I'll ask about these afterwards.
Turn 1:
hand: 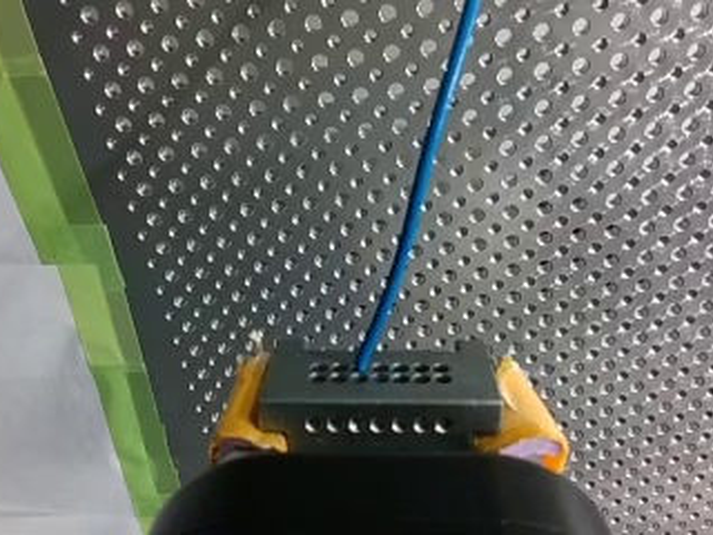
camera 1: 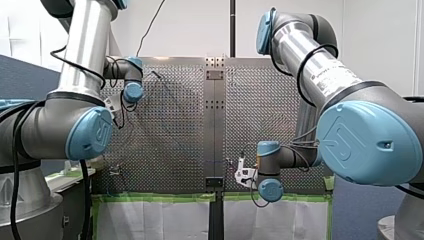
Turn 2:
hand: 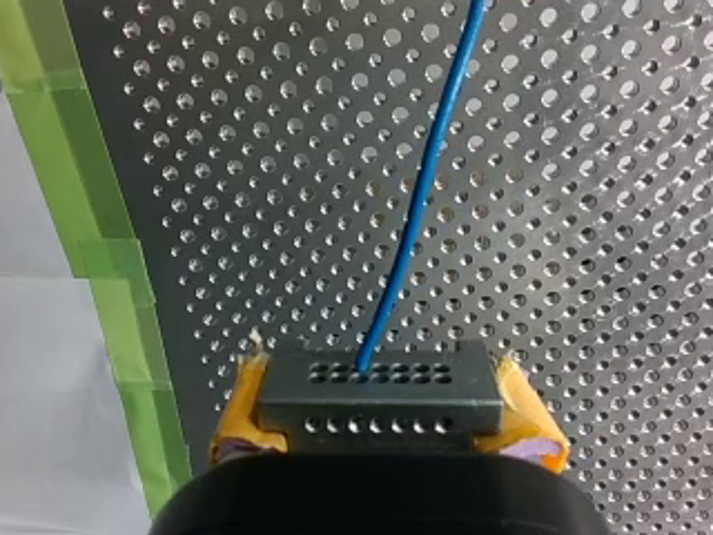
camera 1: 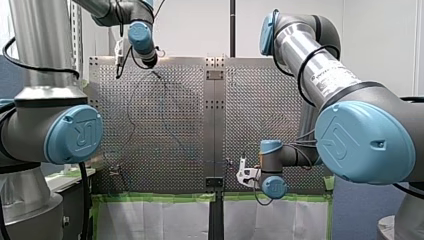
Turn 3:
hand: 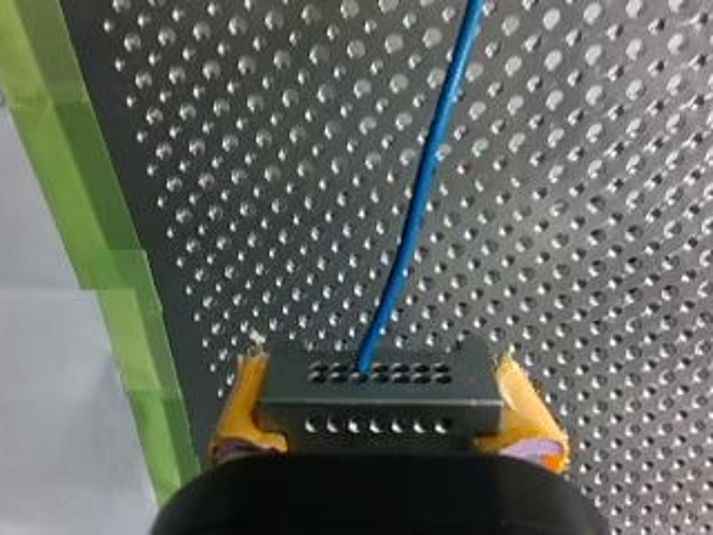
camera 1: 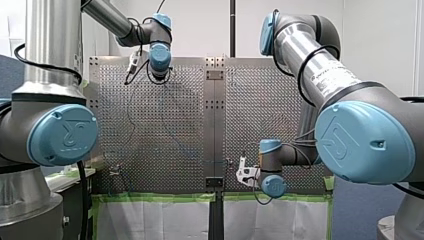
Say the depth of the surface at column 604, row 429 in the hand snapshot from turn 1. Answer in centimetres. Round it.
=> 48 cm
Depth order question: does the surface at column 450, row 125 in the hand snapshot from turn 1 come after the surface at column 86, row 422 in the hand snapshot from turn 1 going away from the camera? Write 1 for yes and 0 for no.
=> 0
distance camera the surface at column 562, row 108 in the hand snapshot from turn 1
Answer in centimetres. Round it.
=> 38 cm
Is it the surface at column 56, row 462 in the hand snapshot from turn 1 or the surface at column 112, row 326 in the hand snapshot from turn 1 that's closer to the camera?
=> the surface at column 112, row 326 in the hand snapshot from turn 1
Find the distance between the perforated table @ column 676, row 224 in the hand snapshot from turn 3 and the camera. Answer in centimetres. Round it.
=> 38 cm
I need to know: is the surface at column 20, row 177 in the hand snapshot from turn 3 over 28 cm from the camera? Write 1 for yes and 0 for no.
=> 1
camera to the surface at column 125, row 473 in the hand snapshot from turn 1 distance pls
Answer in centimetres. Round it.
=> 53 cm
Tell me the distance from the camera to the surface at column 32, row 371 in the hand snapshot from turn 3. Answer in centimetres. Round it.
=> 48 cm
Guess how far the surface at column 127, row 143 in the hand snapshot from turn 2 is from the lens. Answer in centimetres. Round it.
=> 40 cm
